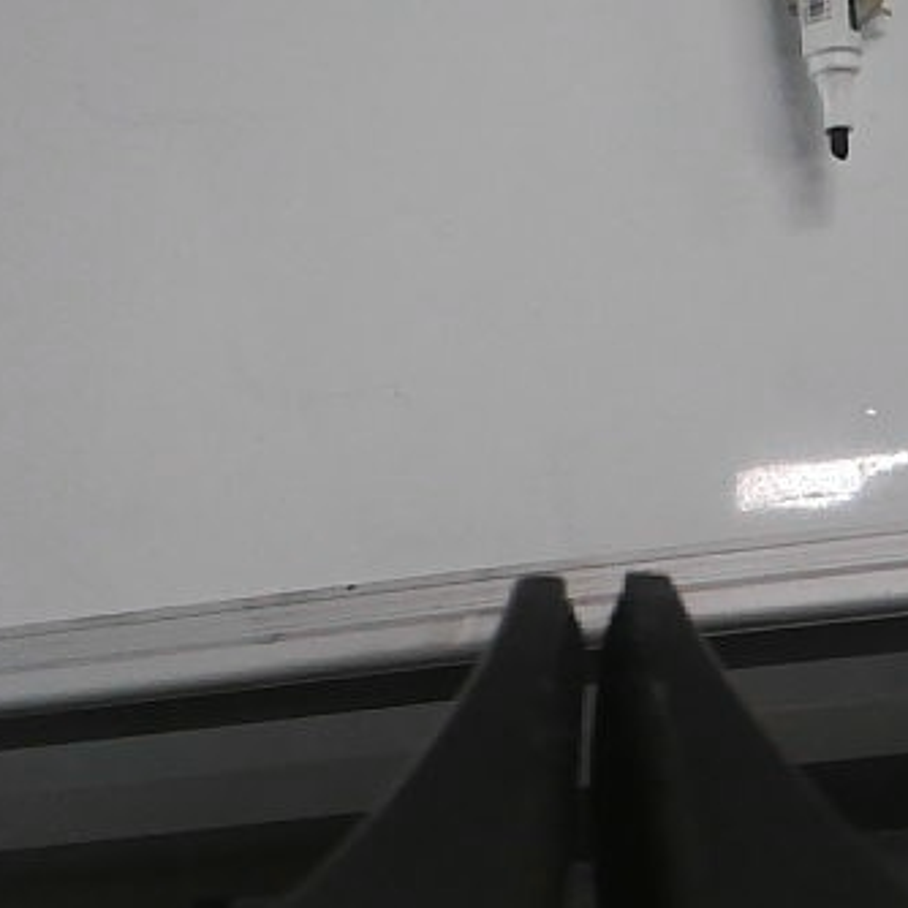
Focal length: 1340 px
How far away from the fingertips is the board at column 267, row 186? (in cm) 25 cm.
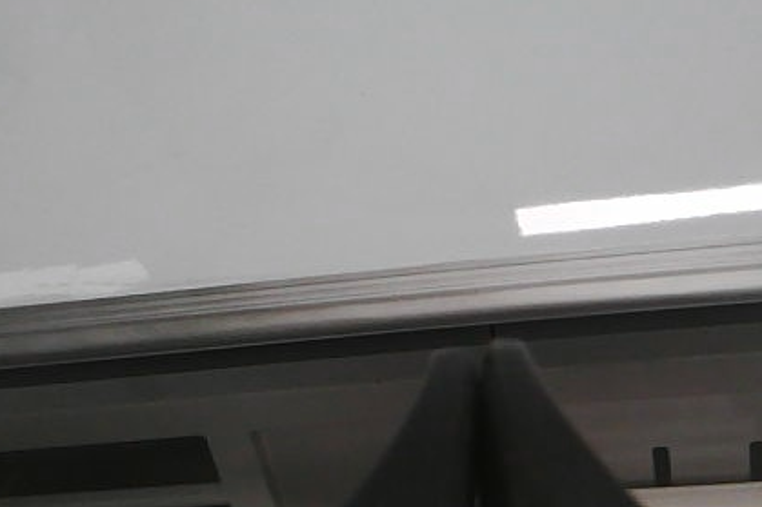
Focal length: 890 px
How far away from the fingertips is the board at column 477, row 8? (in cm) 21 cm.
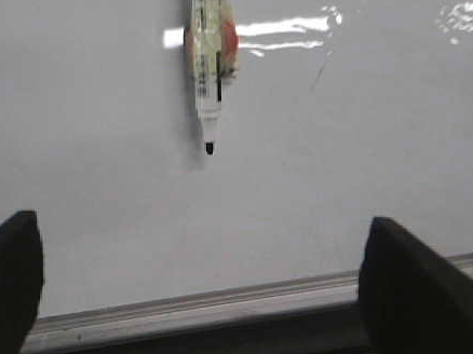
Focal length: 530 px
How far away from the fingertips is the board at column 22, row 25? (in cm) 21 cm.
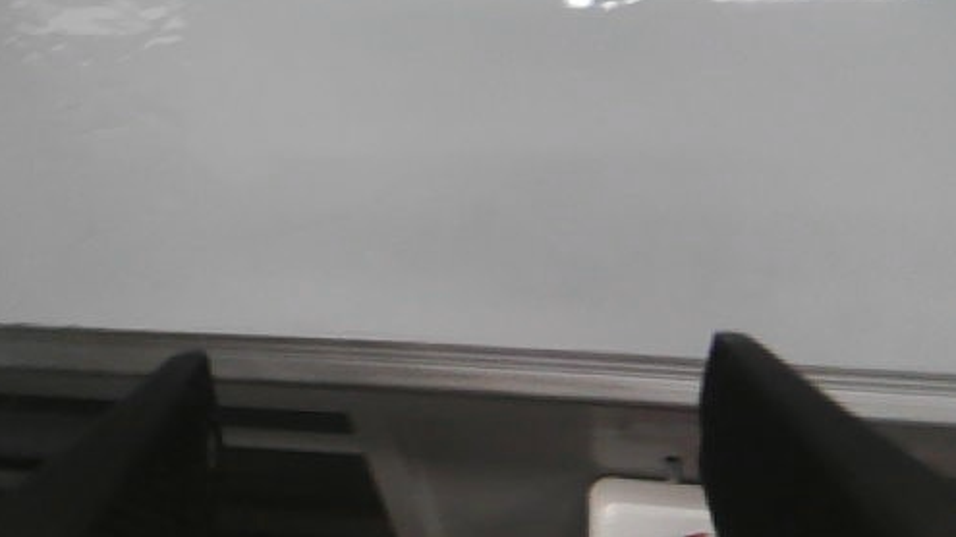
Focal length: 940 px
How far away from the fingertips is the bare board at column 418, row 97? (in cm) 23 cm.
